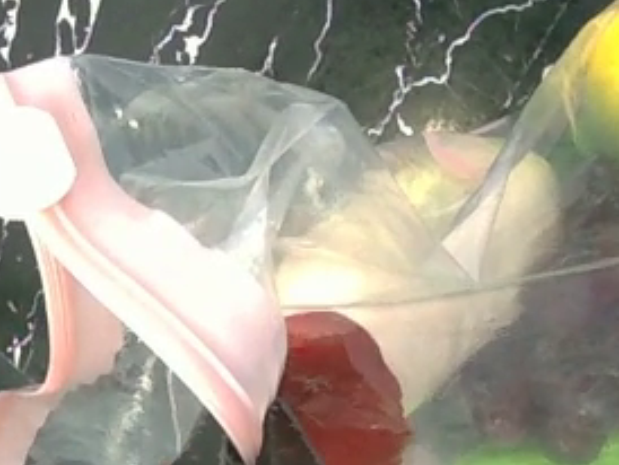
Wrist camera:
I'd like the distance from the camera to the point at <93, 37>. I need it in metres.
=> 0.443 metres
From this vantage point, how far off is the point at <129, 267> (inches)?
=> 4.9 inches
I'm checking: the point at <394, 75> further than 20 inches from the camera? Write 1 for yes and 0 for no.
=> 0
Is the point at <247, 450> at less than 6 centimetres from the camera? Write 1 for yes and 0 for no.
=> 0
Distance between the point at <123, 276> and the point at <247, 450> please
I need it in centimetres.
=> 3.1 centimetres
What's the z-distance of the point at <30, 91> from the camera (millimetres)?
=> 128 millimetres
